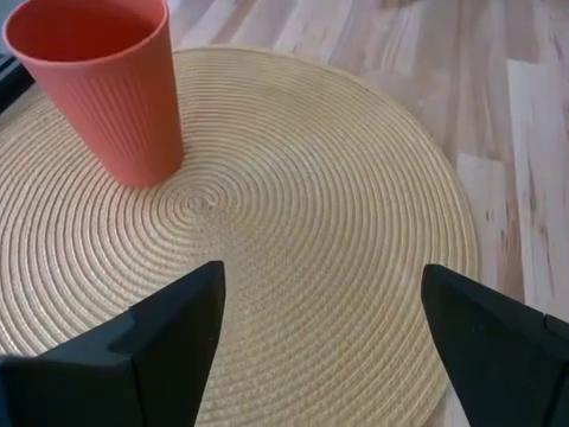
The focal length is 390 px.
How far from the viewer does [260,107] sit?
329 mm

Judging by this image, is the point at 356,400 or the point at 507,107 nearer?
the point at 356,400

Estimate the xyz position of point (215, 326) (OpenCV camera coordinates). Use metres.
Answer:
(-0.017, 0.028, 0.095)

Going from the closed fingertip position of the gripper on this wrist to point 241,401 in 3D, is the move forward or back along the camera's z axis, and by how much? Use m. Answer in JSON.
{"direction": "forward", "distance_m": 0.089}

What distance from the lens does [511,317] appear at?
0.234 feet

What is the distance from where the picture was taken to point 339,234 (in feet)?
0.840

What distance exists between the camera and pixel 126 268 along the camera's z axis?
0.243 meters

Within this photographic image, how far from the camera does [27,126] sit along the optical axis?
1.042 feet

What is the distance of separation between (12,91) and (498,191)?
40.8 cm

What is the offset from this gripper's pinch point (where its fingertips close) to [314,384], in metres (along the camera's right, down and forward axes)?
(0.003, 0.071, 0.093)

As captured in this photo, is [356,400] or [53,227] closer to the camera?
[356,400]

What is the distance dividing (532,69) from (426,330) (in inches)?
11.86

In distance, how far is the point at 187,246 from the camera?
0.252m

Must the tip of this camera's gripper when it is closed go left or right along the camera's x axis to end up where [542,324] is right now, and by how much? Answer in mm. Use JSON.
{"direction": "right", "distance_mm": 34}

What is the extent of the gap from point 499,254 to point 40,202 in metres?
0.317

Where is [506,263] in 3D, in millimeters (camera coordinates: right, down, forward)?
(145, 33, 244)

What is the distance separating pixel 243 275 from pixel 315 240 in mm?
53

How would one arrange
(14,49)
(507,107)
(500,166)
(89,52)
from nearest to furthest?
(14,49) → (89,52) → (500,166) → (507,107)

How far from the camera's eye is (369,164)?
29.2cm

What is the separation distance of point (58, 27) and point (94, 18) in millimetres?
21

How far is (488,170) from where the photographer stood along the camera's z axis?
0.953ft

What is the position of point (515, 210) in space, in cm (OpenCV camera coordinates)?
(16.6, -0.2, 26.9)

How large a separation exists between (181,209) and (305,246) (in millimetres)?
90

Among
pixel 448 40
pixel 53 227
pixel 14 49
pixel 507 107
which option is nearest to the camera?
pixel 14 49

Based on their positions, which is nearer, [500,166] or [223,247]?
[223,247]

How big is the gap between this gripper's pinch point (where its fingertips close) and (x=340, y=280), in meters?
0.132

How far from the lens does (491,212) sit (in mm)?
267
